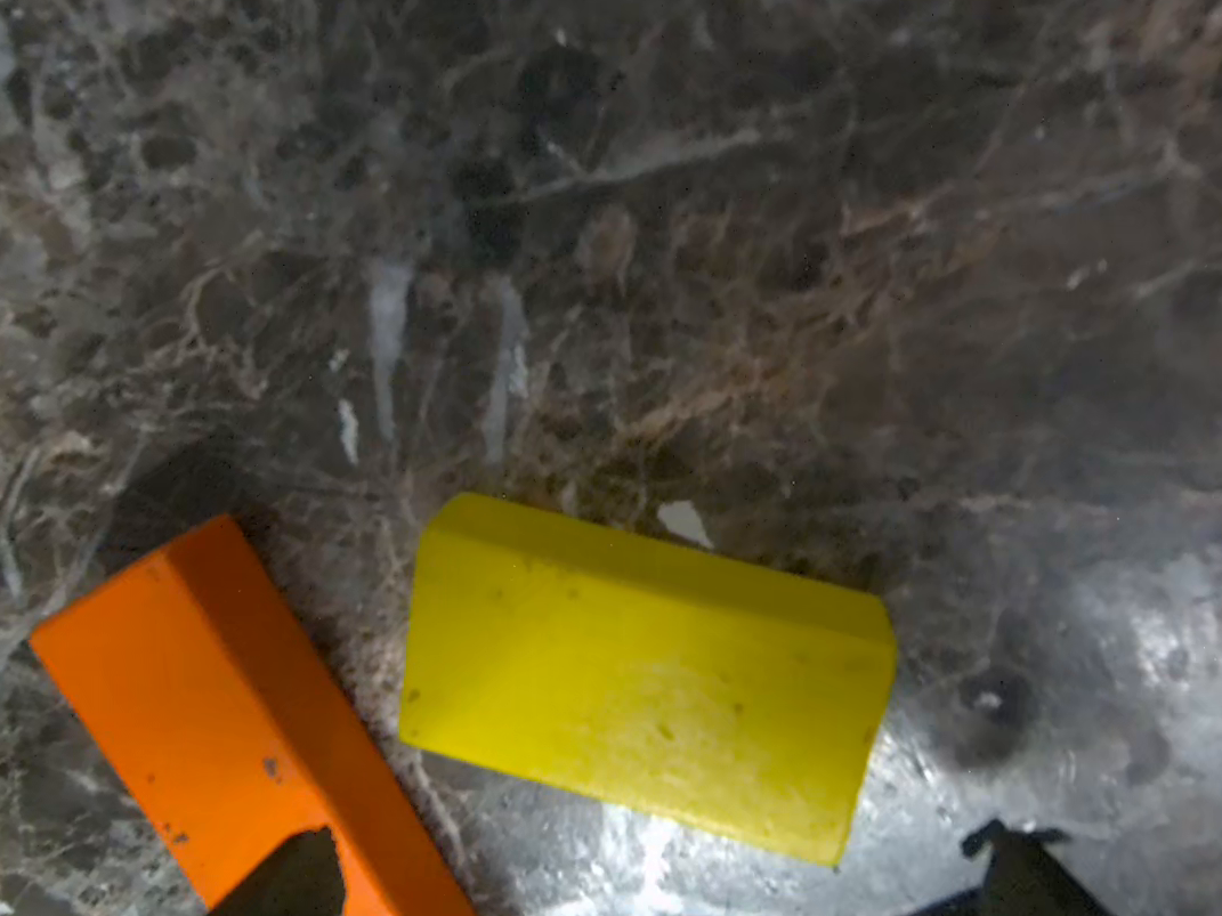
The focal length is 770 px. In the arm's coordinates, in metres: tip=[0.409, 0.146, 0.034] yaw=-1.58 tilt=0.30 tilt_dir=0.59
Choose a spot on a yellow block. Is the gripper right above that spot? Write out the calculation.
Yellow block: at (634, 671)
Where the gripper would land: (663, 834)
Error right in the picture ≈ -0.004 m
Error up in the picture ≈ 0.022 m
Picture right, in the arm's axes = (cos(yaw), sin(yaw)) = (cos(-1.58), sin(-1.58)) = (-0.009, -1.000)
Picture up, in the arm's axes = (-sin(yaw), cos(yaw)) = (1.000, -0.009)
Move = error right × picture right + error up × picture up = -0.004 × (-0.009, -1.000) + 0.022 × (1.000, -0.009) = (0.022, 0.004) m
Goal = tip + move = (0.409, 0.146) + (0.022, 0.004) = (0.431, 0.150) m
Length of the move = √(0.022² + 0.004²) = 0.022 m
Lined up (within 0.02 m)? 0.022 ≥ 0.02, so no
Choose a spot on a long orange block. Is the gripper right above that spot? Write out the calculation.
Long orange block: at (194, 680)
Where the gripper would land: (663, 834)
Error right in the picture ≈ -0.066 m
Error up in the picture ≈ 0.015 m
Picture right, in the arm's axes = (cos(yaw), sin(yaw)) = (cos(-1.58), sin(-1.58)) = (-0.009, -1.000)
Picture up, in the arm's axes = (-sin(yaw), cos(yaw)) = (1.000, -0.009)
Move = error right × picture right + error up × picture up = -0.066 × (-0.009, -1.000) + 0.015 × (1.000, -0.009) = (0.016, 0.066) m
Goal = tip + move = (0.409, 0.146) + (0.016, 0.066) = (0.425, 0.212) m
Length of the move = √(0.016² + 0.066²) = 0.068 m
Lined up (within 0.02 m)? 0.068 ≥ 0.02, so no
